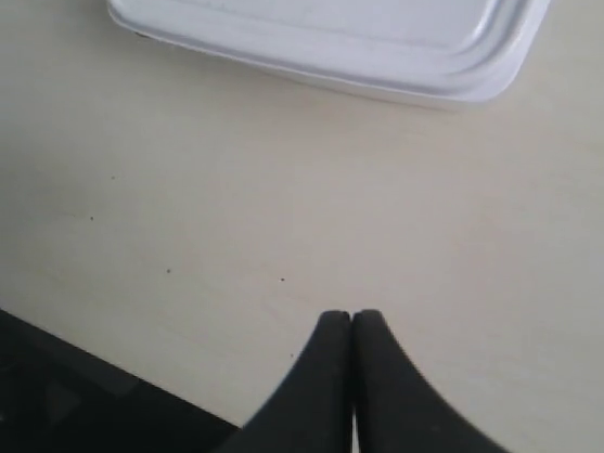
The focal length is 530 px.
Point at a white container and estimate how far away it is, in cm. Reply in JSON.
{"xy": [429, 33], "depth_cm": 18.9}
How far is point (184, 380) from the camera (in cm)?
28.8
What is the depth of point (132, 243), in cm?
30.7
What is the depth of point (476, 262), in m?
0.237
